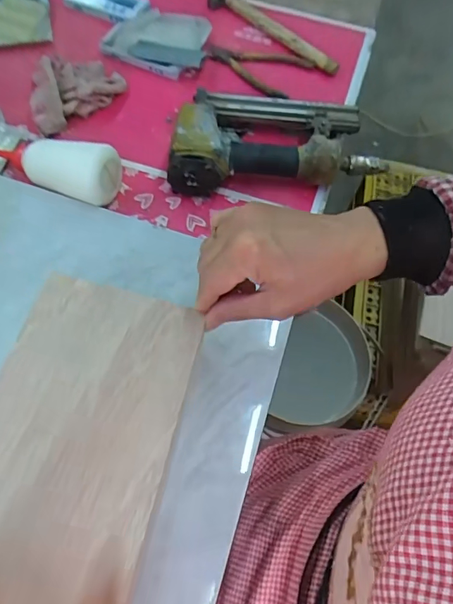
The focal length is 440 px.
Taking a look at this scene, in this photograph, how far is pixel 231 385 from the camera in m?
0.407

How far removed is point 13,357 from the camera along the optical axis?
0.299 m

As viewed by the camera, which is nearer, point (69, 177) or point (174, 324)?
point (174, 324)

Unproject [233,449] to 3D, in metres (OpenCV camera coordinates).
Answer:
(0.006, 0.127, 0.380)

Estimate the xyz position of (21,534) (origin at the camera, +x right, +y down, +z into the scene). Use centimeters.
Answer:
(-11.8, 13.5, 25.4)

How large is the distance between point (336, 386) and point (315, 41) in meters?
0.586

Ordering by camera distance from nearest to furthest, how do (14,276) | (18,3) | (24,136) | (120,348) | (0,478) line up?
(0,478) → (120,348) → (14,276) → (24,136) → (18,3)

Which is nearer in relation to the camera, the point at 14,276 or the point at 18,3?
the point at 14,276

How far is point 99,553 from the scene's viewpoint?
256 mm

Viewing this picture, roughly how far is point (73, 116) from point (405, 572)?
0.590m

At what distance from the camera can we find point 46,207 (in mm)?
473

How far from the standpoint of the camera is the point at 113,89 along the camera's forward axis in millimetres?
589

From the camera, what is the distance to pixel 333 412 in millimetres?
724

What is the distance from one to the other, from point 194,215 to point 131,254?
0.296 feet

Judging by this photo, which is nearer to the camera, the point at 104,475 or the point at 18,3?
the point at 104,475

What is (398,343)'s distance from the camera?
71.1cm

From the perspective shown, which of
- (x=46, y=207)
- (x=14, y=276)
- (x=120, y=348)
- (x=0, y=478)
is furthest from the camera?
(x=46, y=207)

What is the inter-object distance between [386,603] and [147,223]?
15.77 inches

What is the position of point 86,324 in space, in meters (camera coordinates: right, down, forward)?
(-0.102, 0.017, 0.321)

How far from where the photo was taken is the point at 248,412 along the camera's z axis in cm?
39.6

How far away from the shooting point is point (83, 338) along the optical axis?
0.314m

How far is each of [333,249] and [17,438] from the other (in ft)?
0.768

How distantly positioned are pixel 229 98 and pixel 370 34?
0.319m
